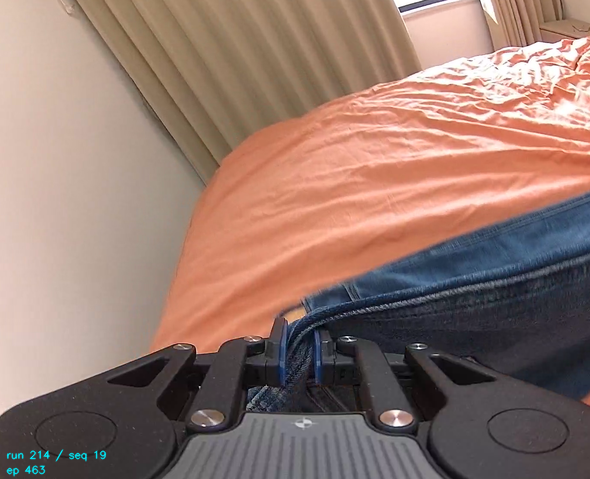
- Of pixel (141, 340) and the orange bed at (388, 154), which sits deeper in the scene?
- pixel (141, 340)
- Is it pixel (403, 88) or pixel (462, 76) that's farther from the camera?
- pixel (403, 88)
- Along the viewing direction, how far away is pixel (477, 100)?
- 67.8 cm
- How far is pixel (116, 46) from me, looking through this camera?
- 130.2 cm
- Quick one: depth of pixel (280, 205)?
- 72.1 cm
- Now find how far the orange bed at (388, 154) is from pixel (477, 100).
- 31.2 cm
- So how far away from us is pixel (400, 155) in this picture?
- 66.1 cm
